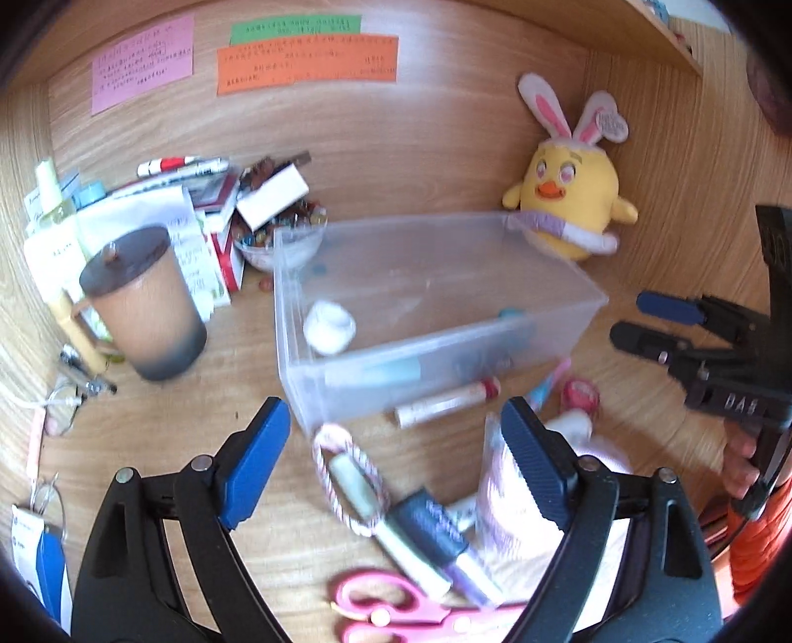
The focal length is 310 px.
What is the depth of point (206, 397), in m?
0.209
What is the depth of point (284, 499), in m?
0.161
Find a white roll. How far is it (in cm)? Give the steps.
Location: (329, 327)
Opposite edges: (312, 350), (343, 307)
Size in the image = sqrt((343 - 312)^2 + (350 - 307)^2) = 53 px
True size: about 4.3 cm
Distance = focal length * true size / size in the image = 310 * 4.3 / 53 = 25.2 cm
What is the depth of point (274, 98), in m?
0.256
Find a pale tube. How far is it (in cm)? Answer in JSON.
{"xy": [386, 525], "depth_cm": 14.2}
